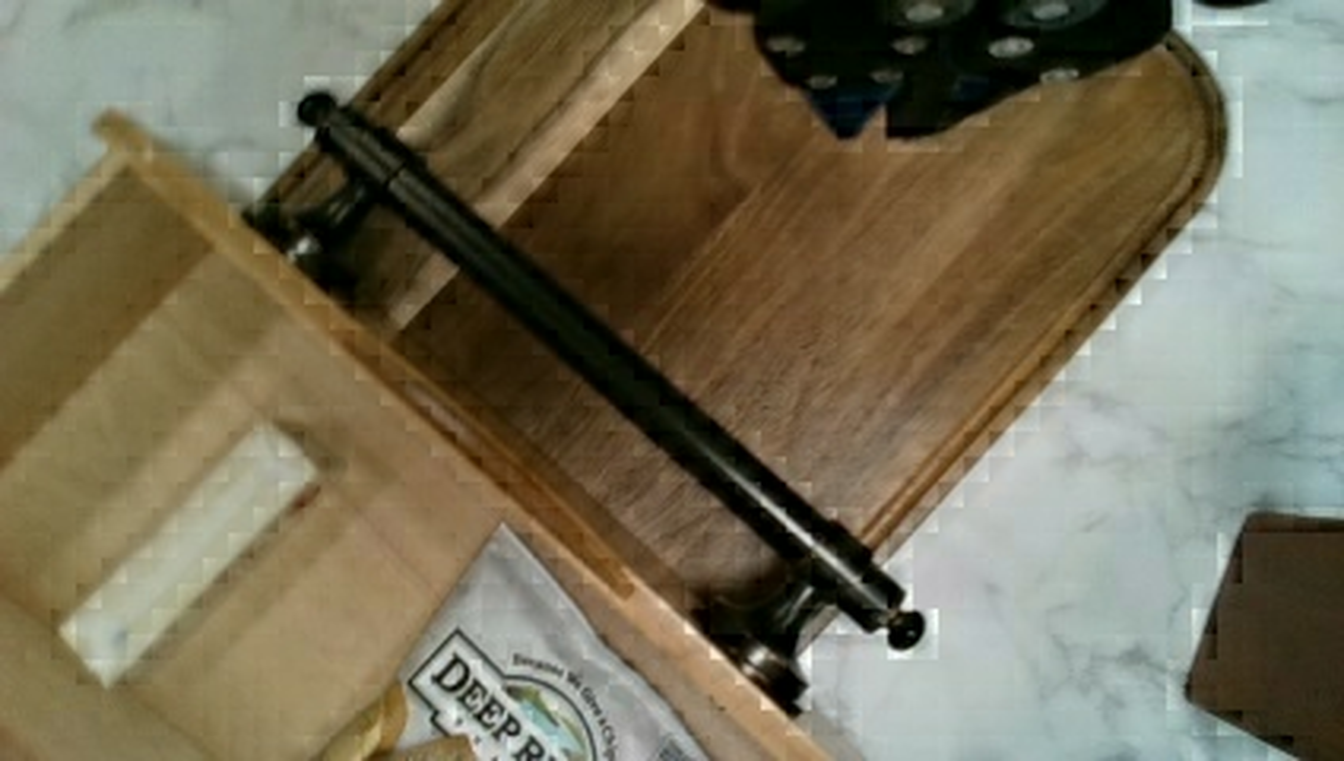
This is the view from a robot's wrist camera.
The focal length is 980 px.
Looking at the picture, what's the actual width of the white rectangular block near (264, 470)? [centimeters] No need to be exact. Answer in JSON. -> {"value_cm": 3}
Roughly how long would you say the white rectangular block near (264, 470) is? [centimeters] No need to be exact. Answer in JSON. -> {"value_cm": 11}
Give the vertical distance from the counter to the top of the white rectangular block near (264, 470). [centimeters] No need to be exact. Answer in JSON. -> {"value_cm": 5}
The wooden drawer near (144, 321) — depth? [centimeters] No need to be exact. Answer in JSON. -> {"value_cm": 43}
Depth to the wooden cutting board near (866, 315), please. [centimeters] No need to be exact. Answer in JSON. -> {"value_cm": 43}
